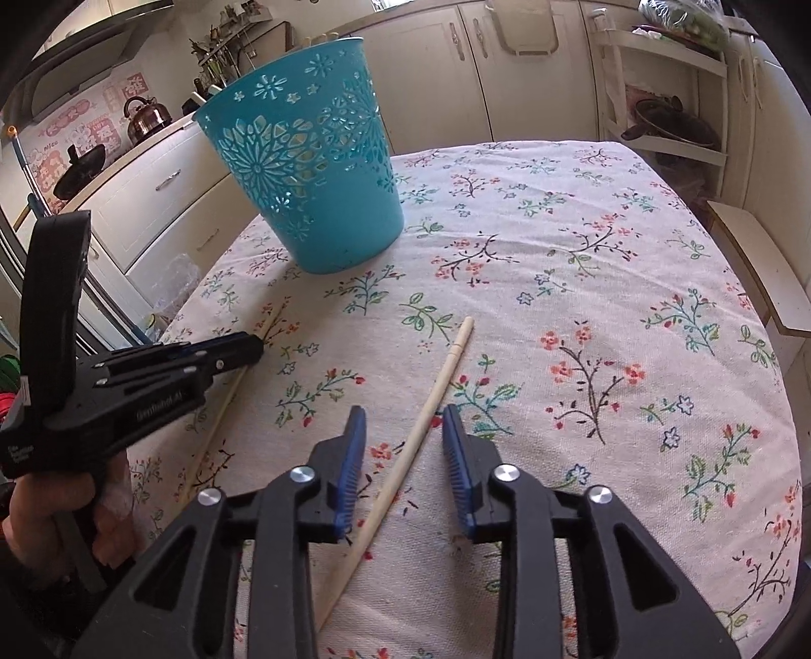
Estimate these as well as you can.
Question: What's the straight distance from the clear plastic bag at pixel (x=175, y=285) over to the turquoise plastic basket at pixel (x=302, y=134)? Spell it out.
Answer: Ninety-seven centimetres

